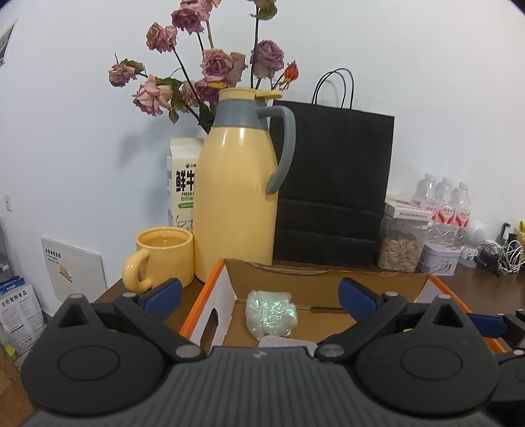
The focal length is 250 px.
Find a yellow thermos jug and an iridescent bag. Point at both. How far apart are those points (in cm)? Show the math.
Yellow thermos jug: pixel (238, 204), depth ≈ 35.2 cm
Iridescent bag: pixel (271, 312), depth ≈ 26.1 cm
Difference across the image ≈ 13.3 cm
Depth difference = 35.2 - 26.1 = 9.1 cm
Distance = sqrt(difference across the image^2 + depth difference^2) = sqrt(13.3^2 + 9.1^2) = 16.1 cm
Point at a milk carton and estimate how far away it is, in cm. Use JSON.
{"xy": [182, 187], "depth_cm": 44.0}
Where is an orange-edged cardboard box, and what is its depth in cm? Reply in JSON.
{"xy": [328, 282], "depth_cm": 33.1}
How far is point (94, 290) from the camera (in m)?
0.78
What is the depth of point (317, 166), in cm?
47.3
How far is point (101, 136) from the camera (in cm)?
62.0
